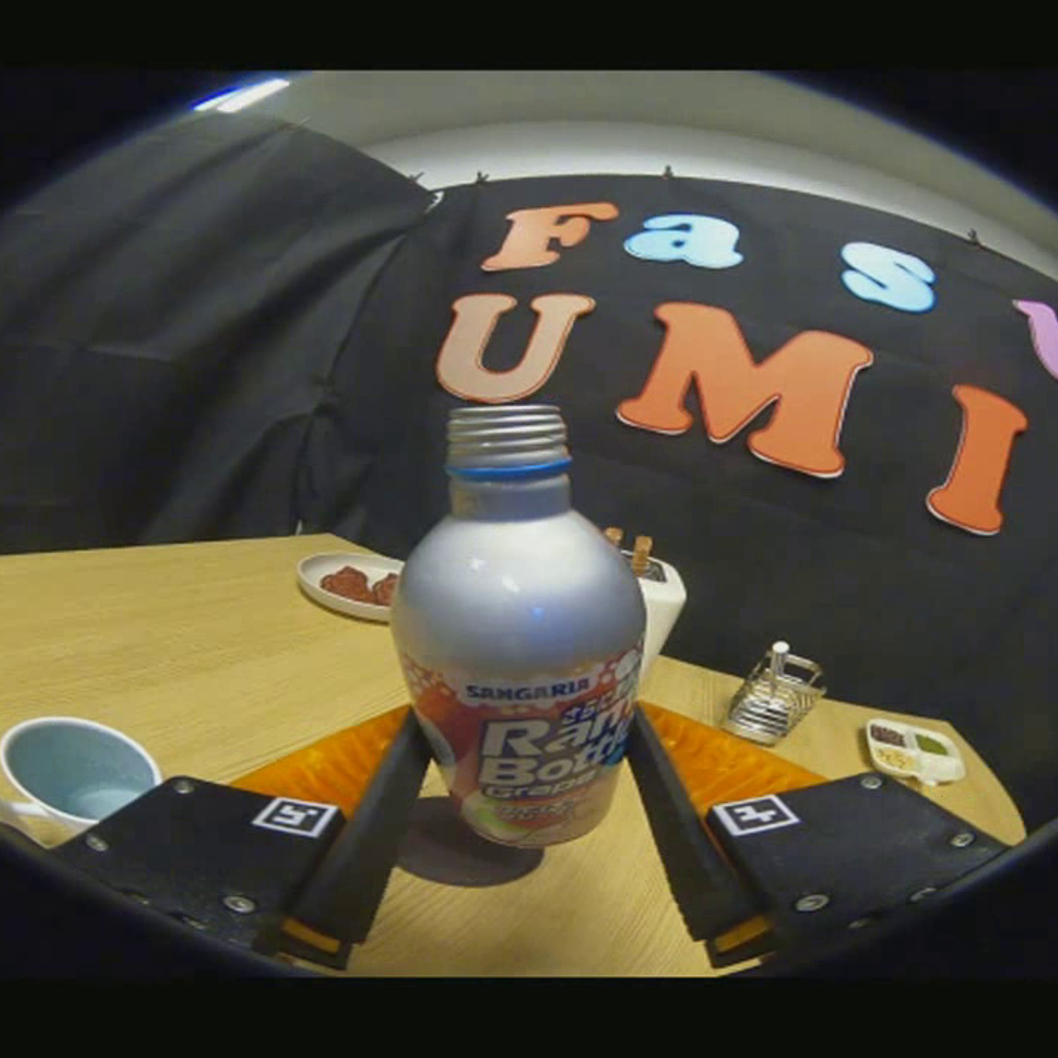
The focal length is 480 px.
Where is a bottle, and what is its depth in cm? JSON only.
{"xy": [519, 611], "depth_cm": 9.5}
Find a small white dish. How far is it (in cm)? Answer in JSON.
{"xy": [320, 563], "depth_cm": 63.0}
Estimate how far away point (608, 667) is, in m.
0.102
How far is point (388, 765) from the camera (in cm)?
10.3
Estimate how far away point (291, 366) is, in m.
0.849
